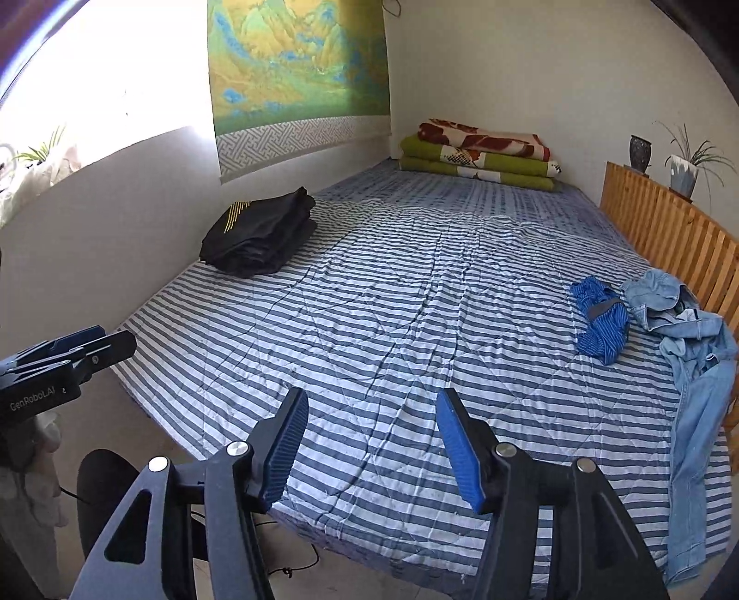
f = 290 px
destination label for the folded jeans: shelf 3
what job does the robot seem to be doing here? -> probably tidying or folding clothes
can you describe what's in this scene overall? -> a robot's grippers are reaching in over a wide bed with a striped sheet, with some clothes and dark folded fabric lying on it. folded blankets are stacked at the far end, and a colorful landscape hanging is on the wall. there's a bright window on the left and a slatted wooden rail with a potted plant on the right.
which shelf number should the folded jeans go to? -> the folded jeans should go to shelf 3.
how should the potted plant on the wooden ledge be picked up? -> by the pot, gently, keeping it upright
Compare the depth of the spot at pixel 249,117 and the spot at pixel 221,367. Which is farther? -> spot at pixel 249,117
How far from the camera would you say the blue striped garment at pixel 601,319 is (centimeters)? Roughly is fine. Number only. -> 36
